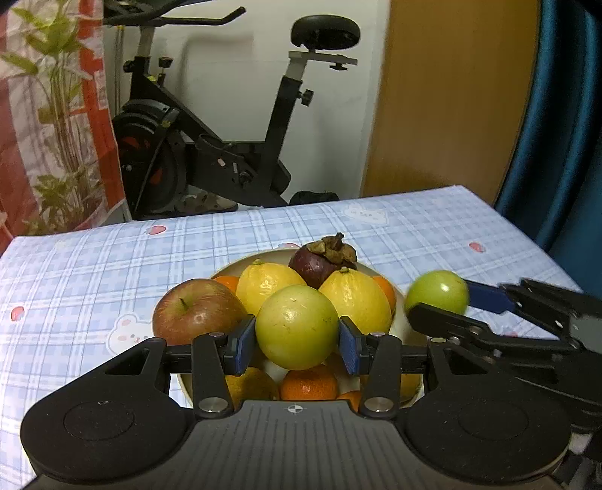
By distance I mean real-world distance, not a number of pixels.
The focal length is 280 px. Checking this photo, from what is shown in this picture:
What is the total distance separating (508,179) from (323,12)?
87.3cm

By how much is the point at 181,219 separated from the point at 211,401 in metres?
0.332

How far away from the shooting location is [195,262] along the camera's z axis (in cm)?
29.0

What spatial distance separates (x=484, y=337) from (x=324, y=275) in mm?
124

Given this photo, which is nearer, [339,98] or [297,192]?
[339,98]

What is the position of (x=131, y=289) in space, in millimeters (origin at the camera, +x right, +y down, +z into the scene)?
(-168, 36, 253)

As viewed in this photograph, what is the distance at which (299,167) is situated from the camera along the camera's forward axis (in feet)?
3.895

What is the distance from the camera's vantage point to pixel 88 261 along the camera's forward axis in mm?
277

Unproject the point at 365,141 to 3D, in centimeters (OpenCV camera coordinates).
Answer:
(29.1, -46.9, 109.2)

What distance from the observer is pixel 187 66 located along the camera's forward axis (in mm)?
948

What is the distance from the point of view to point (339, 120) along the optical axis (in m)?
1.043

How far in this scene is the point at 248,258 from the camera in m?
0.257

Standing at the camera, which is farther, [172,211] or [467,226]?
[172,211]

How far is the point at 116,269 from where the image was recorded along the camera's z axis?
272 millimetres

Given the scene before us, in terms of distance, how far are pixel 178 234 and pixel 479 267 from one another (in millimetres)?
386

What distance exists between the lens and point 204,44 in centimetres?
88.1

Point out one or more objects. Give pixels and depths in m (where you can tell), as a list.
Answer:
- blue checked tablecloth [94,271]: 0.265 m
- exercise bike [211,151]: 0.700 m
- bowl [241,265]
- red apple [198,311]: 0.153 m
- dark mangosteen [323,260]: 0.218 m
- green fruit [296,326]: 0.127 m

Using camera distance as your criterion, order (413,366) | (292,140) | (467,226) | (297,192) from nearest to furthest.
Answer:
(413,366) → (467,226) → (292,140) → (297,192)
